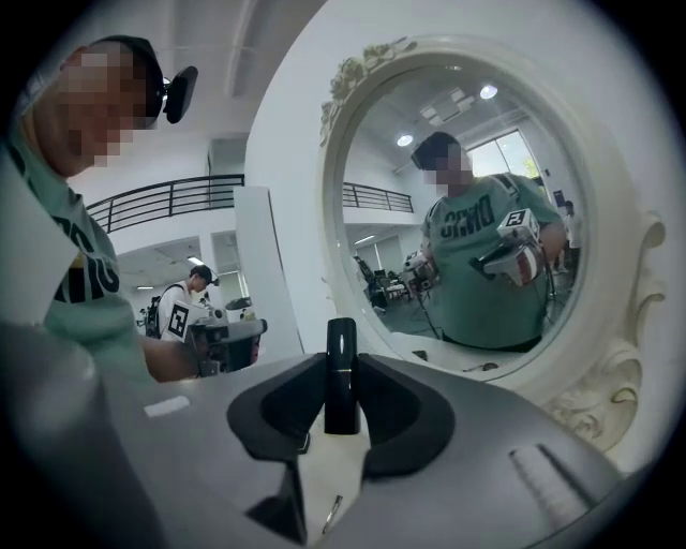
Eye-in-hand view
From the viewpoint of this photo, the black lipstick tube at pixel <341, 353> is 10.8 cm away.
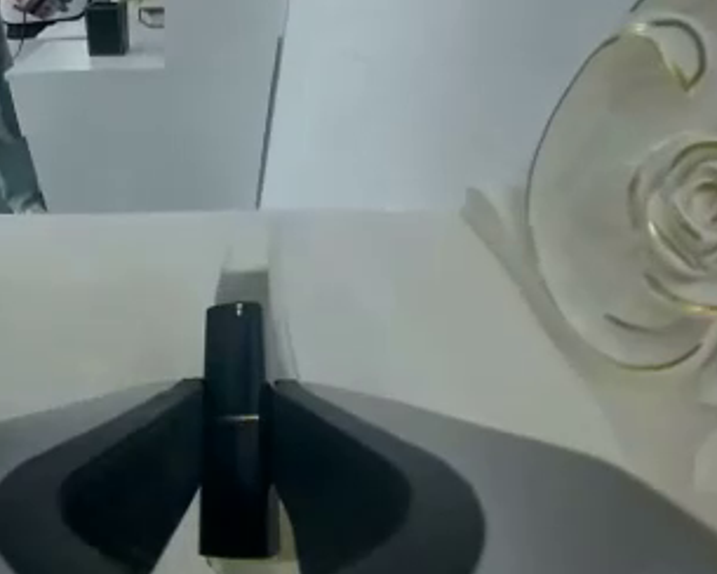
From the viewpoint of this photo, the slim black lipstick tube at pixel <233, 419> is 10.7 cm away.
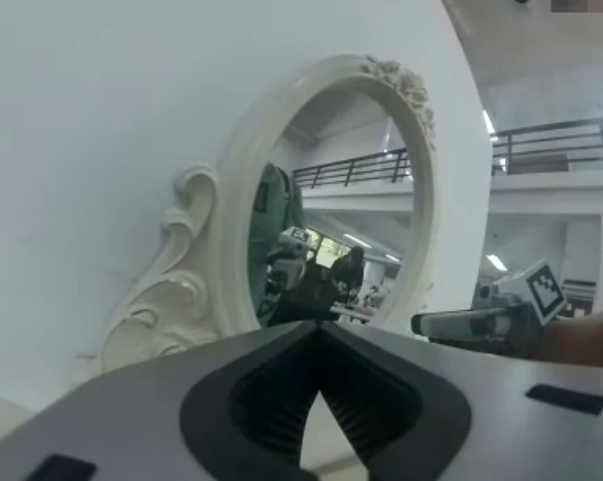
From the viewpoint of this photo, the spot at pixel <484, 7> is 189.1 cm away.
